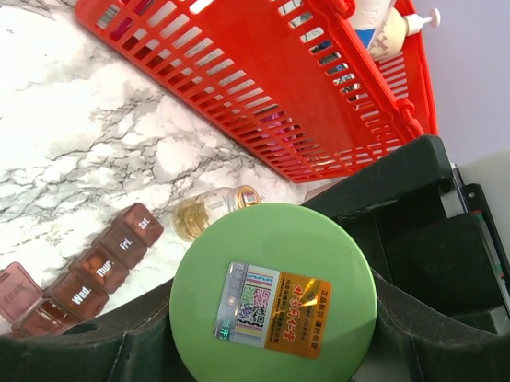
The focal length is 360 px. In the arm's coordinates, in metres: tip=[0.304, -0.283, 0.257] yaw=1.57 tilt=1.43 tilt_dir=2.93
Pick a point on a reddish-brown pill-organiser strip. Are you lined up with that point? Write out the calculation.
Reddish-brown pill-organiser strip: pixel (76, 297)
Where the gripper would land, going straight down: (42, 316)
Error right in the picture: about 0.019 m
Error up in the picture: about 0.016 m
Picture right, in the arm's axes = (cos(yaw), sin(yaw)) = (cos(1.57), sin(1.57)) = (0.001, 1.000)
Picture up, in the arm's axes = (-sin(yaw), cos(yaw)) = (-1.000, 0.001)
Move = error right * picture right + error up * picture up = 0.019 * (0.001, 1.000) + 0.016 * (-1.000, 0.001) = (-0.016, 0.019) m
New position = tip + move = (0.304, -0.283) + (-0.016, 0.019) = (0.288, -0.264) m
Distance to move = sqrt((-0.016)^2 + 0.019^2) = 0.025 m
Lined up (within 0.02 m)? 0.025 >= 0.02, so no
